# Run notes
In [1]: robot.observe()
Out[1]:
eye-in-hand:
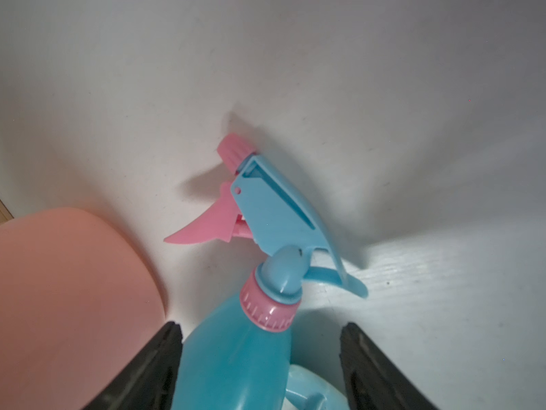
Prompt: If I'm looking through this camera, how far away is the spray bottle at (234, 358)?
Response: I'd say 10.5cm.

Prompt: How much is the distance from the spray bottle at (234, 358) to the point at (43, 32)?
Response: Around 22.4cm.

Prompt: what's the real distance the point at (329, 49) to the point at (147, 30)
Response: About 9.3cm.

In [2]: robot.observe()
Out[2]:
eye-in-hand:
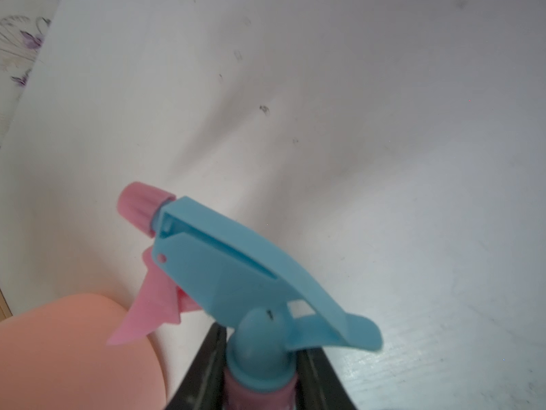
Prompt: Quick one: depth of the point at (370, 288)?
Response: Looks like 14.7cm.

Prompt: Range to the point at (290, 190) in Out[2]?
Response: It's about 15.4cm away.

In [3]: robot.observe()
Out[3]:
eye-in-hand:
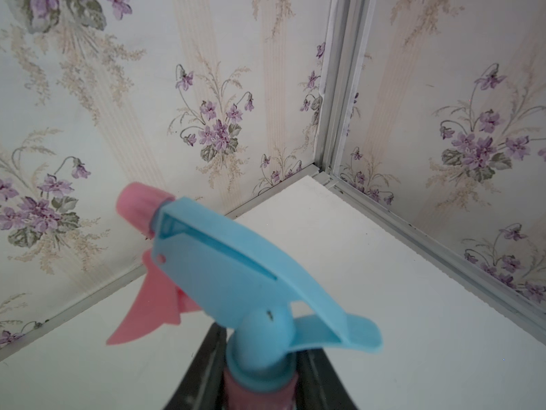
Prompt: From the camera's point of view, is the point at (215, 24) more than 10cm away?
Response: Yes

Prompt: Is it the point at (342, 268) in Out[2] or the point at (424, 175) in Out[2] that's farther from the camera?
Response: The point at (342, 268) in Out[2].

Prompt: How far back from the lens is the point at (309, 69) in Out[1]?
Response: Depth: 9.1cm.

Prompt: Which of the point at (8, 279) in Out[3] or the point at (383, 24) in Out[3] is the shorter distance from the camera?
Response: It looks like the point at (8, 279) in Out[3] is nearer.

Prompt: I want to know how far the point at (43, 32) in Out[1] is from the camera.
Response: Roughly 14.2cm.

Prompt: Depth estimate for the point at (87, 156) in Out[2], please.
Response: Looks like 22.0cm.

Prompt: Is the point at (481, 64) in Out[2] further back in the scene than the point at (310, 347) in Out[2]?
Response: Yes

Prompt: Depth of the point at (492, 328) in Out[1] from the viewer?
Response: 10.6cm or so.

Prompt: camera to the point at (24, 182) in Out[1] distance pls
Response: Roughly 25.8cm from the viewpoint.

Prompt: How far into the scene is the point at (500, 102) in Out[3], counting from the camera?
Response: The camera is 28.0cm from the point at (500, 102) in Out[3].

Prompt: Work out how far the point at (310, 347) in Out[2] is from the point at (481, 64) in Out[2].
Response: I get 14.0cm.

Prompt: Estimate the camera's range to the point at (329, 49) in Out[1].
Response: Its depth is about 8.6cm.

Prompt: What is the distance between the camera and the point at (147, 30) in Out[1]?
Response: Around 11.1cm.

